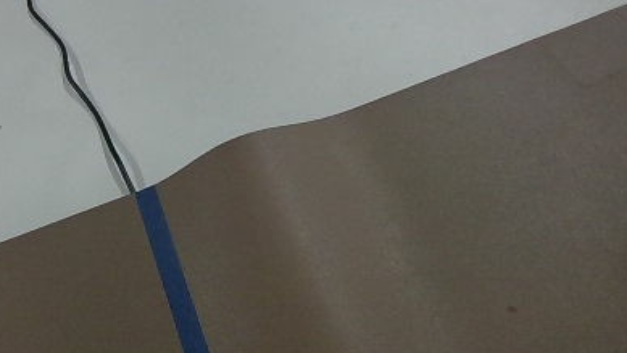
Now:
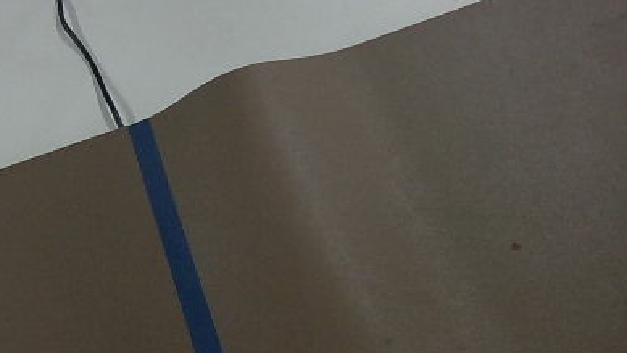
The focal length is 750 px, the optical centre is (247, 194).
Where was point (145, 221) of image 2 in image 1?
[154, 289]
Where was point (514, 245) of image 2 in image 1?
[511, 308]
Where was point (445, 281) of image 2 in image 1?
[445, 345]
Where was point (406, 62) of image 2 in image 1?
[402, 125]
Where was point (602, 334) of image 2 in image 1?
out of view
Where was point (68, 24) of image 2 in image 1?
[74, 78]
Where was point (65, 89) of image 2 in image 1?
[72, 143]
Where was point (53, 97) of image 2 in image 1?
[61, 151]
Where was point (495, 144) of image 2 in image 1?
[490, 206]
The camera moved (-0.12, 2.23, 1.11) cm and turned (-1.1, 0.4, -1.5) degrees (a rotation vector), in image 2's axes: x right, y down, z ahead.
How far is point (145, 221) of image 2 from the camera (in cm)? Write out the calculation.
Same point in image 1: (154, 289)
Lens distortion: small
Corrected for the turn = (154, 289) rotated by (1.1, -0.4, 1.5) degrees = (147, 272)
Shift in y = 272 - 221 = 51 px
Pixels from centre = 272 - 194 = 78 px
Depth = (focal length * move down - pixels from centre * move ahead) / shift = (750 * 2.23 - 78 * 1.11) / 51 = (1672.5 - 86.58) / 51 = 1585.92 / 51 = 31.1 cm
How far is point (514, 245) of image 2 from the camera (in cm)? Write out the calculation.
Same point in image 1: (511, 308)
Lens distortion: small
Corrected for the turn = (511, 308) rotated by (1.1, -0.4, 1.5) degrees = (502, 300)
Shift in y = 300 - 245 = 55 px
Pixels from centre = 300 - 194 = 106 px
Depth = (focal length * move down - pixels from centre * move ahead) / shift = (750 * 2.23 - 106 * 1.11) / 55 = (1672.5 - 117.66) / 55 = 1554.84 / 55 = 28.3 cm
